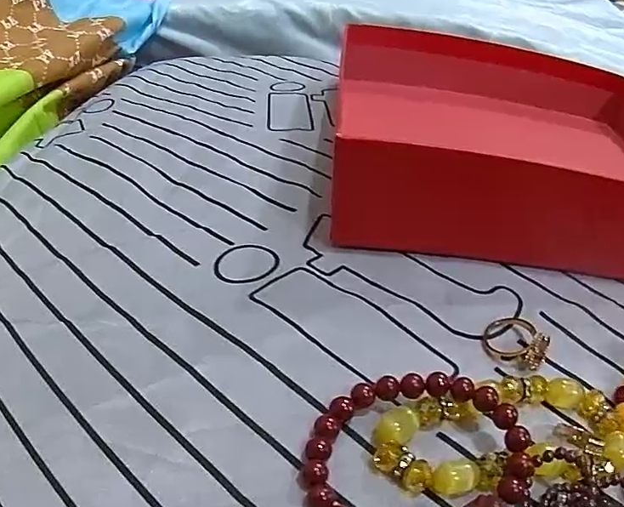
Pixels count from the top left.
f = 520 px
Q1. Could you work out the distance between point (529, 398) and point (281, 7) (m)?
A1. 0.489

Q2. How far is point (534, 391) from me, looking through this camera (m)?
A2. 0.160

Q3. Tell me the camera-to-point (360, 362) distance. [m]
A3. 0.169

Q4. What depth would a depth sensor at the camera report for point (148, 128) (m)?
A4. 0.322

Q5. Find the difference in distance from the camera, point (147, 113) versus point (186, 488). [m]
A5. 0.217

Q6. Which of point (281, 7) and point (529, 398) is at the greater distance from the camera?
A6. point (281, 7)

